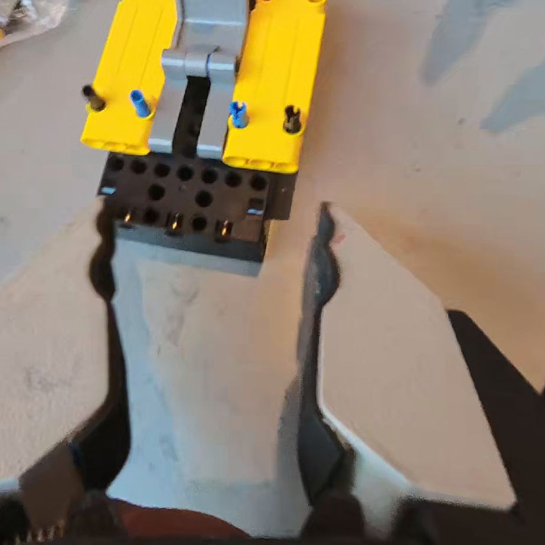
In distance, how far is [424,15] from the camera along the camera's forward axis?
0.190m

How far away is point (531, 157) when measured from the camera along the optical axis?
0.576ft

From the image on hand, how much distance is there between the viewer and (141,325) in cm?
16.4

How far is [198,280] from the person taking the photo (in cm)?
16.8

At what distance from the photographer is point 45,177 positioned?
17.8 centimetres

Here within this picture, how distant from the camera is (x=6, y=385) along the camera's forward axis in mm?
72

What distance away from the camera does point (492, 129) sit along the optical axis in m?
0.178

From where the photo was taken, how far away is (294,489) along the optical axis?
0.152m
